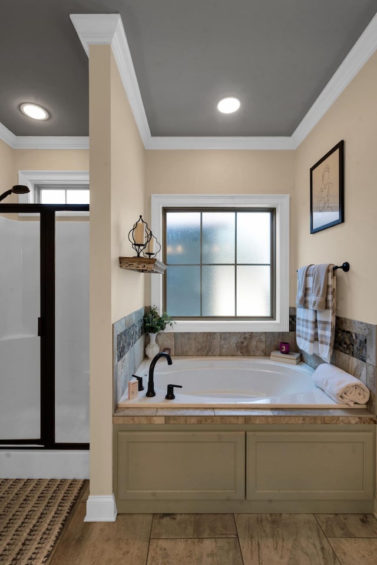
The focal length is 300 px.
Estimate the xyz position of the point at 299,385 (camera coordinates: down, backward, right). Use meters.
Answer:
(0.79, -2.30, 0.85)

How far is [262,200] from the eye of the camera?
2.72 metres

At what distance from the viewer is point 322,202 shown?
2213 mm

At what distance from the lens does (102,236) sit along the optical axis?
5.18 ft

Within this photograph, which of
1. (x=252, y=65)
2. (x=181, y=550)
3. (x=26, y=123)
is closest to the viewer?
(x=181, y=550)

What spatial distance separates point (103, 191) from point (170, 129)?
1281 mm

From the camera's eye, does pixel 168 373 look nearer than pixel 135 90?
No

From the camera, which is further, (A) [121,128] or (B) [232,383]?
(B) [232,383]

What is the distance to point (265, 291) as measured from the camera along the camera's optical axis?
2.87 meters

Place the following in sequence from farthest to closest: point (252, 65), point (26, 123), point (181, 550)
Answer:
1. point (26, 123)
2. point (252, 65)
3. point (181, 550)

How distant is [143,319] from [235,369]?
892 millimetres

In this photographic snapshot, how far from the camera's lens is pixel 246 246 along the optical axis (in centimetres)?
287

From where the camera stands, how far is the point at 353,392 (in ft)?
5.57

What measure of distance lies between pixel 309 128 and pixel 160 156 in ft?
4.13

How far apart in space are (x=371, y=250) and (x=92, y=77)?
1756 millimetres

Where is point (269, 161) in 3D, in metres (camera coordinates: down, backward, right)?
(-1.09, -2.71, 0.73)

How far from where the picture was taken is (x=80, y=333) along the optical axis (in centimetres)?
201

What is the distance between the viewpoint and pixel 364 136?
1715mm

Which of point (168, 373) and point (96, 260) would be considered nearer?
point (96, 260)

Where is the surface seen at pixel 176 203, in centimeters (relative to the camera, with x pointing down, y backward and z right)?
(-72, -273, -11)

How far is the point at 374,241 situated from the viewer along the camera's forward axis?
5.38 ft

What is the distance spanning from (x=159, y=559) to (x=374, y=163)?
2237mm

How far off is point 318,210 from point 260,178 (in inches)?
26.9
